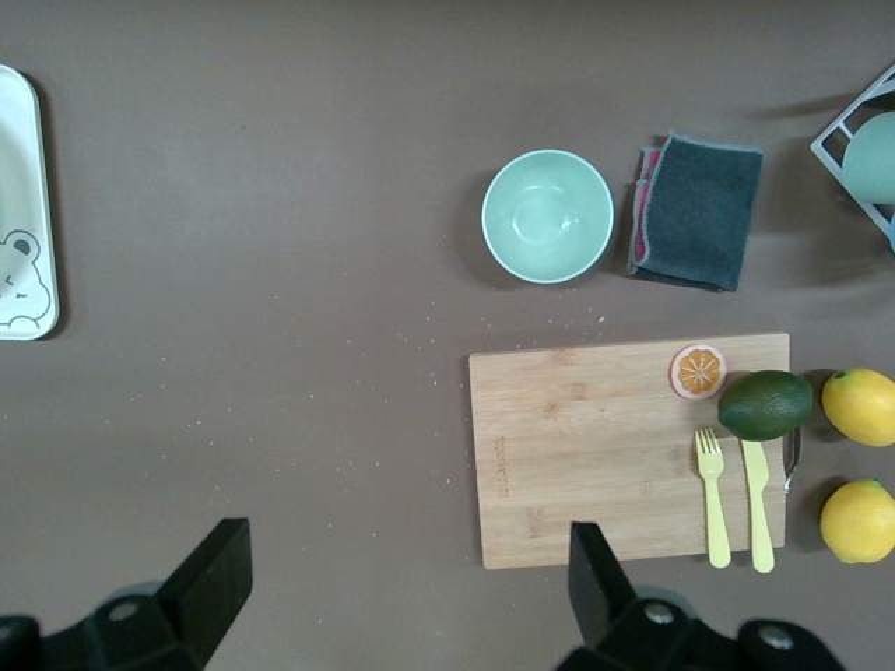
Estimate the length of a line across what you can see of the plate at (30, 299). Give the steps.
Physical size ≈ 25.4 cm
Edges: (29, 84), (29, 338)
Size in the image = 338 - 84 = 254 px
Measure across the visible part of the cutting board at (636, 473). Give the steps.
Physical size ≈ 23.4 cm
Edges: (628, 344), (642, 556)
Size in the image = √((642 - 628)² + (556 - 344)²) = 212 px
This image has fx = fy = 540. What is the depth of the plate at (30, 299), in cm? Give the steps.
Depth = focal length · physical size / size in the image = 540 · 25.4 / 254 = 54.0 cm
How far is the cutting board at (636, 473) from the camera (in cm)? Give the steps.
Depth = focal length · physical size / size in the image = 540 · 23.4 / 212 = 59.6 cm
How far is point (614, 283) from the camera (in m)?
0.554
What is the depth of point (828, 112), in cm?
52.8
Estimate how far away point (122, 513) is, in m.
0.599
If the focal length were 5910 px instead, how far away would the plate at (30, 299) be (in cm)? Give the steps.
Depth = focal length · physical size / size in the image = 5910 · 25.4 / 254 = 591.0 cm
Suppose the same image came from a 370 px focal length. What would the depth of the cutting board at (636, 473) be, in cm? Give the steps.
Depth = focal length · physical size / size in the image = 370 · 23.4 / 212 = 40.8 cm
